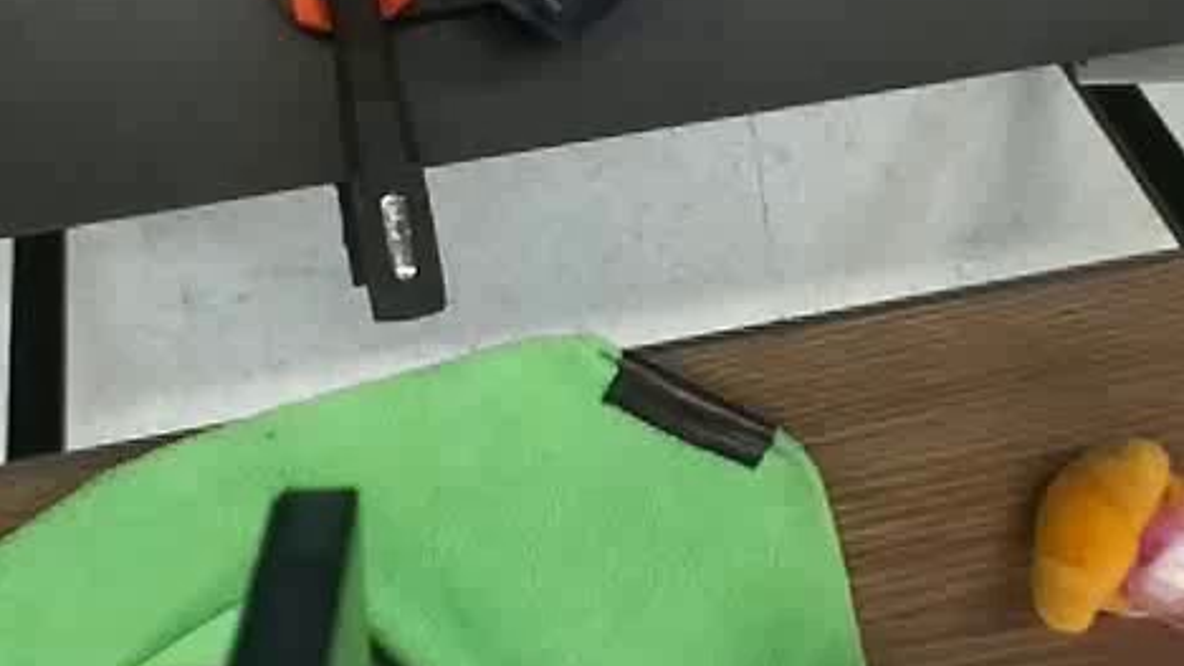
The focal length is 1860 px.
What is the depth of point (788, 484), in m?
0.53
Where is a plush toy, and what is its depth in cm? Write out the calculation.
Location: (1139, 543)
Edge pixels: (1158, 622), (1164, 452)
Size in the image = sqrt((1164 - 1158)^2 + (622 - 452)^2) = 170 px
Physical size: about 5.0 cm
Distance = focal length * physical size / size in the image = 1860 * 5.0 / 170 = 54.7 cm
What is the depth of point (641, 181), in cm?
128.0
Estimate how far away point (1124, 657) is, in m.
0.55
